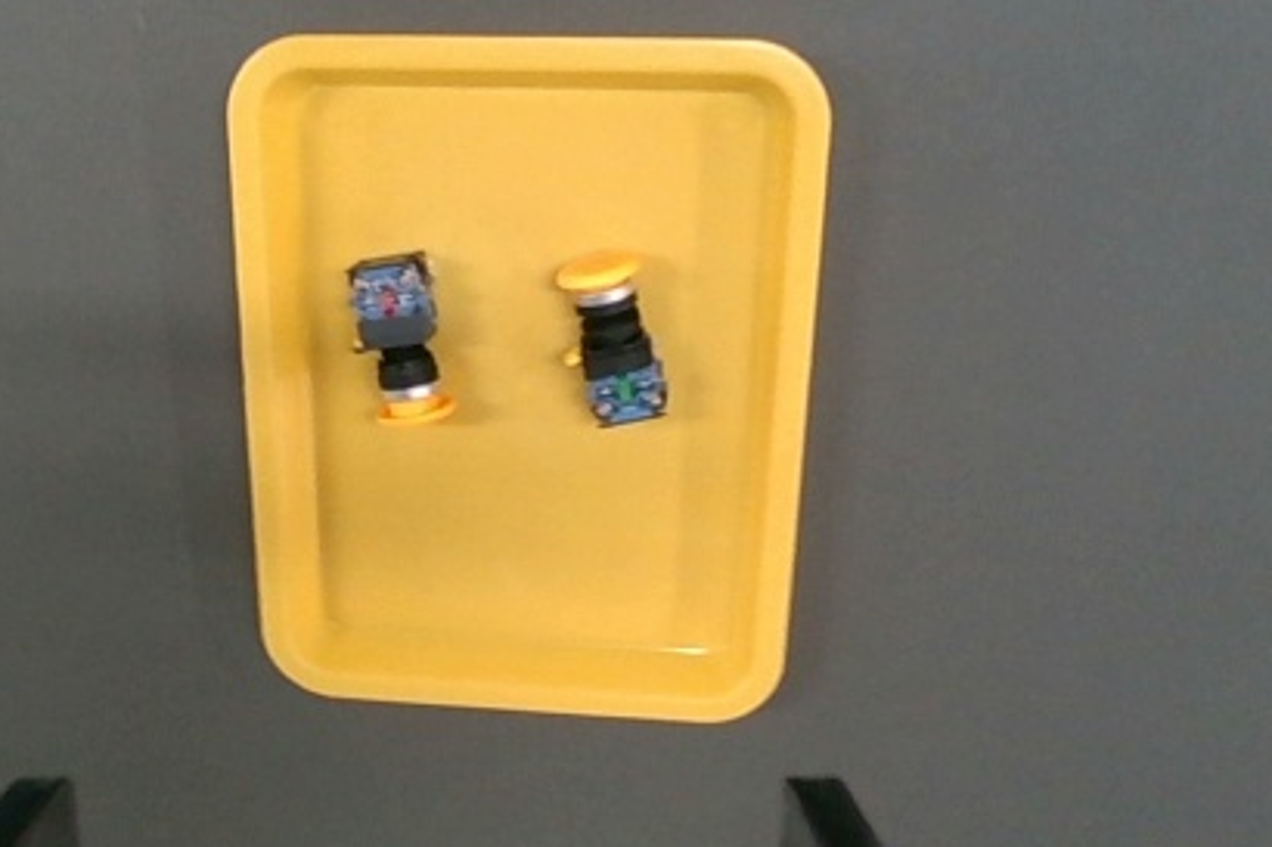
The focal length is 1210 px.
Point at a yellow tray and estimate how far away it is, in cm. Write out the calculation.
Position in the image: (501, 556)
Opposite edges: (518, 708), (530, 38)
Span in the image = √((530 − 518)² + (708 − 38)²) = 670 px
Real span ≈ 33.1 cm
Distance from the camera = focal length × real span ÷ span in the image = 1210 × 33.1 ÷ 670 = 59.8 cm
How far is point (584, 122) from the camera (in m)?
0.548
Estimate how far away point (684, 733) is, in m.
0.640
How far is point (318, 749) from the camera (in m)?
0.673
